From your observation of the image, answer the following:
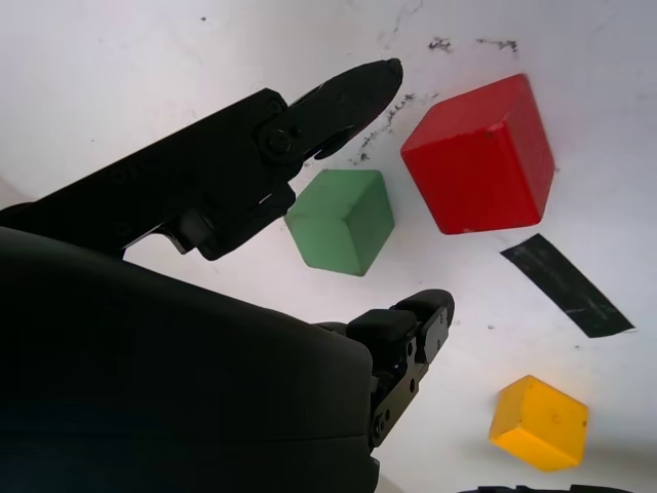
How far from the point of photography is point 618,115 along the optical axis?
0.170 metres

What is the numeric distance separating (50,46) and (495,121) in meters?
0.379

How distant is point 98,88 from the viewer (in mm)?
348

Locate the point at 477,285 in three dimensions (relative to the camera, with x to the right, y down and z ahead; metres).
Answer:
(0.098, 0.026, 0.280)

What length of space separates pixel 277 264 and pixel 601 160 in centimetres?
28.6

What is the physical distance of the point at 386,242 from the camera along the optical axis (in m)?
0.298

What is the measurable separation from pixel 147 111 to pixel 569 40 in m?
0.308

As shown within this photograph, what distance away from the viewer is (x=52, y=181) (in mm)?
549

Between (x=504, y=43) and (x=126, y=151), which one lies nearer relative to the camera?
(x=504, y=43)

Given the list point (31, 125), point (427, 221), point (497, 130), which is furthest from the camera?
point (31, 125)

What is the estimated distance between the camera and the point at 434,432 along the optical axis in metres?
0.494

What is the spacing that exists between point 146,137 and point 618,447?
481 millimetres

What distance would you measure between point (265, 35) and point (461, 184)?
0.473ft

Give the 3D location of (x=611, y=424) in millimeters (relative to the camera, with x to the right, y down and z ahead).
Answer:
(214, 138, 311)

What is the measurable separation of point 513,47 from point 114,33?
27.5 cm

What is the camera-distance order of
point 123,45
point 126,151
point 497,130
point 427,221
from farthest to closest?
point 126,151 → point 123,45 → point 427,221 → point 497,130

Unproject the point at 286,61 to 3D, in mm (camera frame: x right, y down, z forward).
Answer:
(-29, -108, 233)

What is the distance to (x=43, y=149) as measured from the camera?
493mm

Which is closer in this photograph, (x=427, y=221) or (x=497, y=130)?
(x=497, y=130)

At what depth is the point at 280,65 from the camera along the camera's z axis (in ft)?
0.779

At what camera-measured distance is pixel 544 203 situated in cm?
17.3

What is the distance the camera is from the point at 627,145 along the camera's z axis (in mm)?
176
